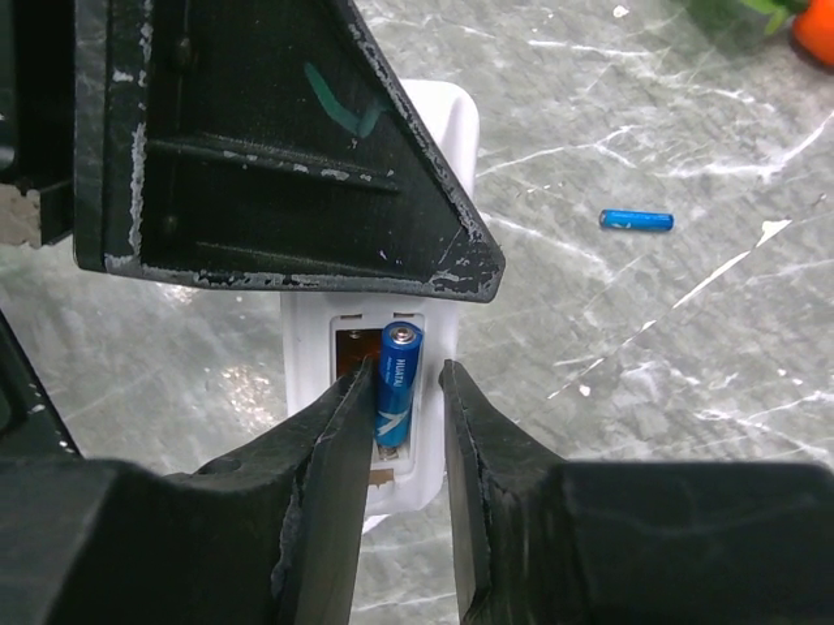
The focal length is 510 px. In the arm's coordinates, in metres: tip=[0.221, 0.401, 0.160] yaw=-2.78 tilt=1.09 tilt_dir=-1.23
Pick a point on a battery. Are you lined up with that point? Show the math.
Battery: pixel (400, 337)
Going straight down, the gripper lands at: (408, 373)
Offset right in the picture ≈ -0.002 m
Offset up in the picture ≈ 0.007 m
Picture right, in the arm's axes = (cos(yaw), sin(yaw)) = (cos(-2.78), sin(-2.78)) = (-0.935, -0.354)
Picture up, in the arm's axes = (-sin(yaw), cos(yaw)) = (0.354, -0.935)
Move = offset right × picture right + offset up × picture up = -0.002 × (-0.935, -0.354) + 0.007 × (0.354, -0.935) = (0.004, -0.006) m
New position = tip + move = (0.221, 0.401) + (0.004, -0.006) = (0.225, 0.395) m
Distance to move = √(0.004² + (-0.006)²) = 0.007 m
Lined up (within 0.02 m)? 0.007 < 0.02, so yes
